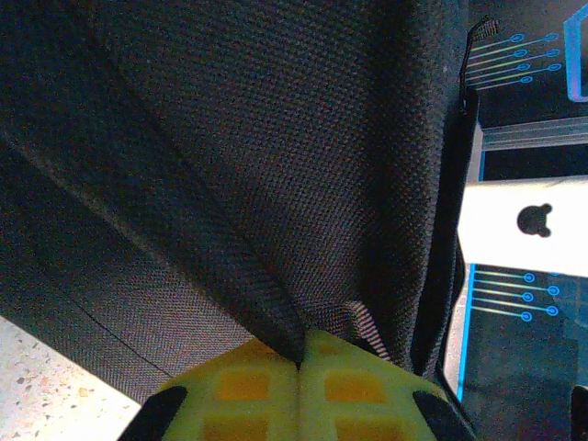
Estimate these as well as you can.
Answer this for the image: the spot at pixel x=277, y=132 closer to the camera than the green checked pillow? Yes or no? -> I don't see a green checked pillow.
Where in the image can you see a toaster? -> I can't see the toaster here.
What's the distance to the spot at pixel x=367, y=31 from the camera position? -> Looks like 7.5 cm.
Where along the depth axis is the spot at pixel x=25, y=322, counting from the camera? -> 11.4 cm, roughly.
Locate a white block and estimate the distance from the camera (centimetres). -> x=524, y=225, 47.6 cm
